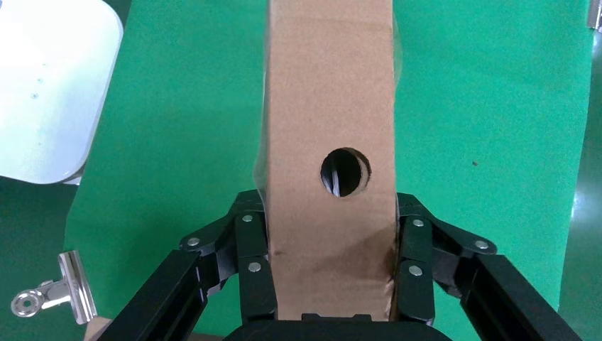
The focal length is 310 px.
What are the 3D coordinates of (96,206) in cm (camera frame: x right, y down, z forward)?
(-22.1, 3.5, 32.8)

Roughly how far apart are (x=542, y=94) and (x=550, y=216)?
14.2 centimetres

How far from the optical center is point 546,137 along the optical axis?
13.99 inches

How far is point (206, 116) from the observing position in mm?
345

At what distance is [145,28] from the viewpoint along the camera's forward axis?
346 millimetres

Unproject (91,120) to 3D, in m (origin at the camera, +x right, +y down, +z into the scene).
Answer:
(-0.247, -0.063, 0.359)

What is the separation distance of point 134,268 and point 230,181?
135 millimetres

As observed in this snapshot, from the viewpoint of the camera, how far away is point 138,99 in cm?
34.0

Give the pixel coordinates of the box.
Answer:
[330,99]

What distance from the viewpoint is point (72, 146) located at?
0.354 m

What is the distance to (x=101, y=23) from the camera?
36.8cm

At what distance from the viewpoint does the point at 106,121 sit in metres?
0.336

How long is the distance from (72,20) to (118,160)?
0.189 m

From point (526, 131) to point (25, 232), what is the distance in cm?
59.3

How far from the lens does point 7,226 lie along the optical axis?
35.5cm
